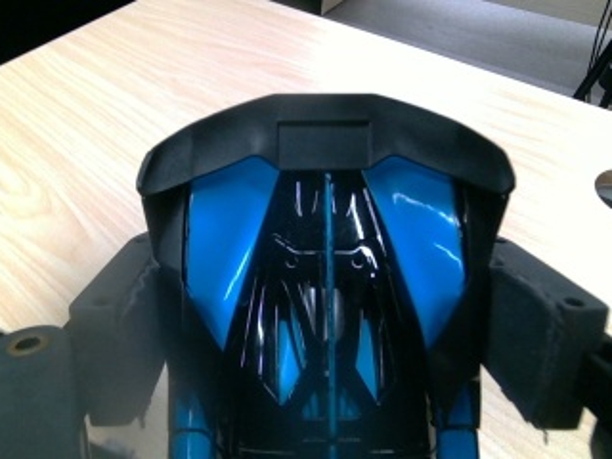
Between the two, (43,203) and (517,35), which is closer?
(43,203)

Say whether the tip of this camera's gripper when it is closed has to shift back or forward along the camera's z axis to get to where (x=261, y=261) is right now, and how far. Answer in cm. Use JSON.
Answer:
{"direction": "back", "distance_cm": 3.6}

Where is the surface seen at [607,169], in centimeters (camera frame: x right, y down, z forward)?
(21.0, -4.2, 30.5)

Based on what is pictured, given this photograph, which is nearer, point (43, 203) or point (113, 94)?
point (43, 203)

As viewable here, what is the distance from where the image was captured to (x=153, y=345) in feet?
0.249

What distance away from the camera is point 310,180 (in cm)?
7.6

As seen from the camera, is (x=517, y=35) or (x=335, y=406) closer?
(x=335, y=406)

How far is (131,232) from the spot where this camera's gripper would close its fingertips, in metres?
0.204

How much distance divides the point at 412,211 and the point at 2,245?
0.990ft

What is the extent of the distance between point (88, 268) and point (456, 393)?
24.8cm

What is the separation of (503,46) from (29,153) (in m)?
1.639

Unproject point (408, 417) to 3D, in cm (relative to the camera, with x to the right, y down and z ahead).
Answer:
(1.9, 3.5, 7.8)

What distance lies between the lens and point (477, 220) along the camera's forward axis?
0.250ft

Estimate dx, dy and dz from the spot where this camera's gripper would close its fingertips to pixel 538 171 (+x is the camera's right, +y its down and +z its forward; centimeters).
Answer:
(16.3, -4.8, 19.2)

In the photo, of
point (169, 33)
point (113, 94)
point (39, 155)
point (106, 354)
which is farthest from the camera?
point (169, 33)

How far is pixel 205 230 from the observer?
0.076 m

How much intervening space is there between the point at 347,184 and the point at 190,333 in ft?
0.130

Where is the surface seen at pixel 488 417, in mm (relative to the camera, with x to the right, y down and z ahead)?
(87, 91, 206)

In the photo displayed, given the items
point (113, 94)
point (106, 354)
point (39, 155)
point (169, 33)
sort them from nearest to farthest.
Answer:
1. point (106, 354)
2. point (39, 155)
3. point (113, 94)
4. point (169, 33)

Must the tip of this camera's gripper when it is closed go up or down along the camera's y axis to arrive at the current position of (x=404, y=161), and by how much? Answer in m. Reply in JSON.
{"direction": "up", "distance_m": 0.018}

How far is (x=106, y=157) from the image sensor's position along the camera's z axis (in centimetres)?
32.5

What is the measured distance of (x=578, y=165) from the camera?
0.307m

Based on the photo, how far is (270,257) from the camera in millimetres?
76

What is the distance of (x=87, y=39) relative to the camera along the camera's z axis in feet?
1.465

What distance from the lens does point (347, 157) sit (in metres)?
0.074

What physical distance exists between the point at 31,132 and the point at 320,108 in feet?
1.218

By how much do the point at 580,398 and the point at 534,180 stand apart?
26.6 centimetres
